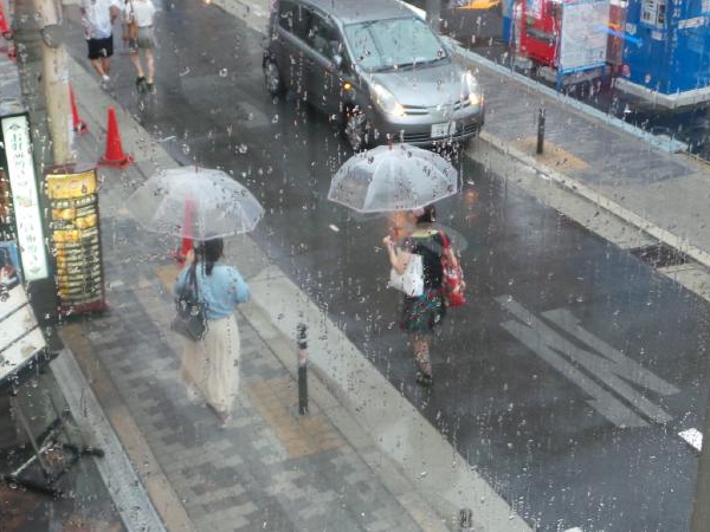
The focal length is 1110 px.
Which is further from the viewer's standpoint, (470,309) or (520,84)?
(520,84)

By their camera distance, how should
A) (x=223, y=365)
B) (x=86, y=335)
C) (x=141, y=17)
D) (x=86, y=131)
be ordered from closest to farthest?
(x=223, y=365), (x=86, y=335), (x=86, y=131), (x=141, y=17)

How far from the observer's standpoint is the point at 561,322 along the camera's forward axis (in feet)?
23.4

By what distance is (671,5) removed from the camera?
1072 centimetres

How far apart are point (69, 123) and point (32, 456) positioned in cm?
260

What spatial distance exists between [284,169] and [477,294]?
2.80 metres

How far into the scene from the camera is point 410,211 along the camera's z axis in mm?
6393

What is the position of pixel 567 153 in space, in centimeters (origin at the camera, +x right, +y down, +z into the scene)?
(184, -98, 965)

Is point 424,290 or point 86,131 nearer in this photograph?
point 424,290

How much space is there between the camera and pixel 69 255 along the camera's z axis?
22.6 feet

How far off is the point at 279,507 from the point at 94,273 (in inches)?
93.5

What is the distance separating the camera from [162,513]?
554 cm

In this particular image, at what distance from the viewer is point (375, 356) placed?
691 centimetres

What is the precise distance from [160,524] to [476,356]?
2322 mm

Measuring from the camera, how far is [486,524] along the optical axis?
5.46 metres

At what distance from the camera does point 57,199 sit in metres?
6.62

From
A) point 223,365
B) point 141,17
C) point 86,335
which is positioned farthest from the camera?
point 141,17

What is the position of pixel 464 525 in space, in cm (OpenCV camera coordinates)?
(54, 127, 545)

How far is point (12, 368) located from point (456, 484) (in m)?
2.30

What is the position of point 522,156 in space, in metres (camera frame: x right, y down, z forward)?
(1.47, -0.96, 9.79)

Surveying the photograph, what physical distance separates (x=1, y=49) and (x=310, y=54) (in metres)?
2.90

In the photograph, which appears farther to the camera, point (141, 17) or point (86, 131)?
point (141, 17)

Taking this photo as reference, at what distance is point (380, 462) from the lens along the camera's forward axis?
587 centimetres
